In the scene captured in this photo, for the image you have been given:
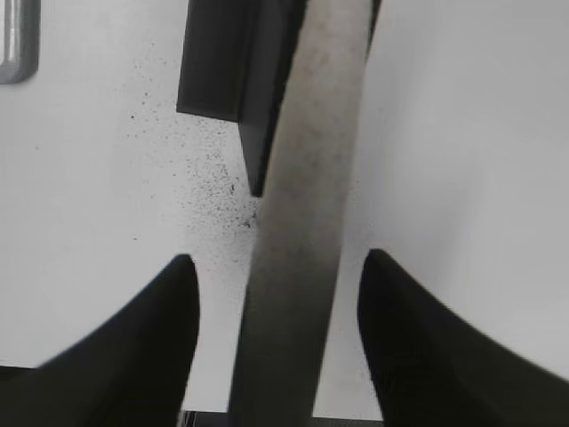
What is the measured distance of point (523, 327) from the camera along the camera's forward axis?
29.7cm

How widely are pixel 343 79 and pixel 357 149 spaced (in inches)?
6.16

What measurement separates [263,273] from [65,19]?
0.17 meters

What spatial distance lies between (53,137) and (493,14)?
225 mm

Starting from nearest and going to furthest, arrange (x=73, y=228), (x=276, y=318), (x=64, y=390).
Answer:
(x=64, y=390)
(x=276, y=318)
(x=73, y=228)

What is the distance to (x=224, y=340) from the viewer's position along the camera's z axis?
268 millimetres

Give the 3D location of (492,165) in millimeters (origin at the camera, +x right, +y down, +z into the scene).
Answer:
(117, -18, 250)

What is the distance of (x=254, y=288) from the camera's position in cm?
9.2

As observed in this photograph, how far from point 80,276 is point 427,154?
0.661ft

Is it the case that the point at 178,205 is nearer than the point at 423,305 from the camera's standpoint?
No

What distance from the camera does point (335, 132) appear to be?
83 mm

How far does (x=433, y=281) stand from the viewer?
0.27m

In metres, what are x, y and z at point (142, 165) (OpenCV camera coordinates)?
(-0.073, -0.016, 0.223)

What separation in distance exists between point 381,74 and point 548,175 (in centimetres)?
12.1

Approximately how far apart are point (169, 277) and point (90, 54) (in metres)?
0.14

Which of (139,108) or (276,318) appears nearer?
(276,318)

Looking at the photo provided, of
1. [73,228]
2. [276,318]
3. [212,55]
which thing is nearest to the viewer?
[276,318]

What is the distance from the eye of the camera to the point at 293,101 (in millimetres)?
85

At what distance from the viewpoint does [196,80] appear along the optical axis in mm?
209

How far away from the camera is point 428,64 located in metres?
0.22

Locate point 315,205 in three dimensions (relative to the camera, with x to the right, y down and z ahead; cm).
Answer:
(0.6, 0.2, 8.5)

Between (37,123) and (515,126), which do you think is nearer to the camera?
(37,123)

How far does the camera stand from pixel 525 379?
6.9 cm
